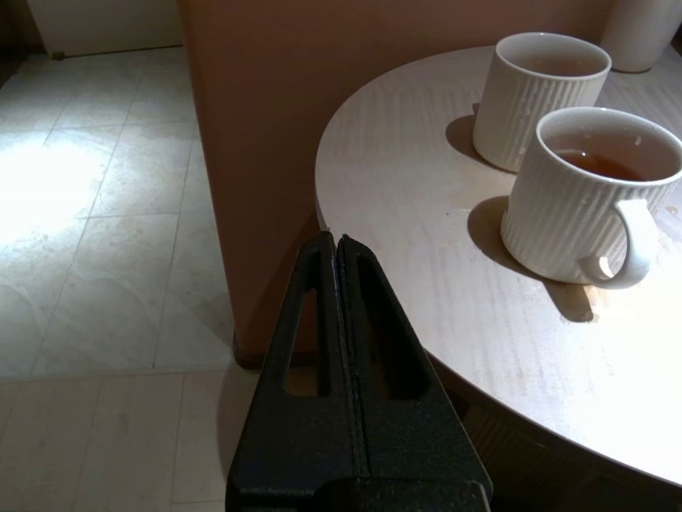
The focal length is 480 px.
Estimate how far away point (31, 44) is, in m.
2.616
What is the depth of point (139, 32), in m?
2.584
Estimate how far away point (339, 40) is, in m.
0.632
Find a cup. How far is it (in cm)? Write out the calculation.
Position in the image: (603, 238)
Edge pixels: (562, 281), (624, 112)
Size in the image = sqrt((624 - 562)^2 + (281 - 112)^2) = 180 px
True size: about 12.6 cm
Distance from the camera = focal length * true size / size in the image = 480 * 12.6 / 180 = 33.6 cm
